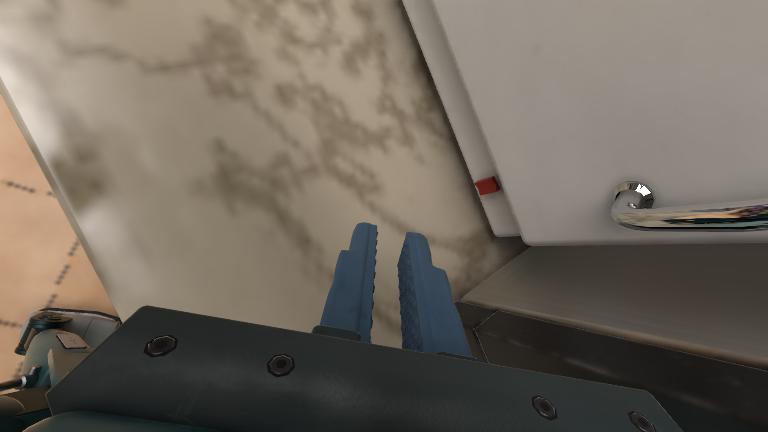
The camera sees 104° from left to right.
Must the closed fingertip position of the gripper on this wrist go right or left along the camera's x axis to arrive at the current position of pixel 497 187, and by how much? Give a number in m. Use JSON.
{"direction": "right", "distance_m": 0.101}

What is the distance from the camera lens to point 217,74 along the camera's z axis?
0.730ft

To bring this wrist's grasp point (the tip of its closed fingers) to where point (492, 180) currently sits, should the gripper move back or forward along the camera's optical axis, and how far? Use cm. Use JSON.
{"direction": "forward", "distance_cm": 12.2}

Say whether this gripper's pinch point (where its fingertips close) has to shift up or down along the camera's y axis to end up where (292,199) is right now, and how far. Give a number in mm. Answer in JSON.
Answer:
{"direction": "up", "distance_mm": 27}

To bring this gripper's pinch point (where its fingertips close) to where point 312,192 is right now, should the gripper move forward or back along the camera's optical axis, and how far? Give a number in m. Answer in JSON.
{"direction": "forward", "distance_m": 0.093}

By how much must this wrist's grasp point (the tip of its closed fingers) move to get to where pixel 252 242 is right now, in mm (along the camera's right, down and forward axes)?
(-98, 5, 70)

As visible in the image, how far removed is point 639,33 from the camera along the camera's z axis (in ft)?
0.483

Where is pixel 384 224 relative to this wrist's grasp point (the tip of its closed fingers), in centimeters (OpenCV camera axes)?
(-0.1, -0.7, 11.9)

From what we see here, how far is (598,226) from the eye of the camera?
20.0cm

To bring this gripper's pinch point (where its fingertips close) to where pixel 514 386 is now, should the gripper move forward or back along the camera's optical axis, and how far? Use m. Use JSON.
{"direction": "back", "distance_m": 0.091}

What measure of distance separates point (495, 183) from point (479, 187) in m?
0.019

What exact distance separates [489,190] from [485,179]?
1.1cm

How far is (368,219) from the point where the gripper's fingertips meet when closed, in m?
0.114

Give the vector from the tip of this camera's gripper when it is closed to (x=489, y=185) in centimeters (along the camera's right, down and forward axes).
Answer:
(9.5, -4.3, 12.8)

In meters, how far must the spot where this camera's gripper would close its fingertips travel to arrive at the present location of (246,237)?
0.123

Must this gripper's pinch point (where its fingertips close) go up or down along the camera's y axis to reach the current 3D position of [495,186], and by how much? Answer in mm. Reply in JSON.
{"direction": "up", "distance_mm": 41}

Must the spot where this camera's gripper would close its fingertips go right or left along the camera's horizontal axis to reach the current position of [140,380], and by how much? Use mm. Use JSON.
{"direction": "left", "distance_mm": 40}

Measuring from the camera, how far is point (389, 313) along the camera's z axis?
26.5cm

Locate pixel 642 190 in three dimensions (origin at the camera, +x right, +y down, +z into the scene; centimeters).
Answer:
(14.4, -1.4, 16.9)

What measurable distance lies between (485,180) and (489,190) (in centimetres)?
1.1
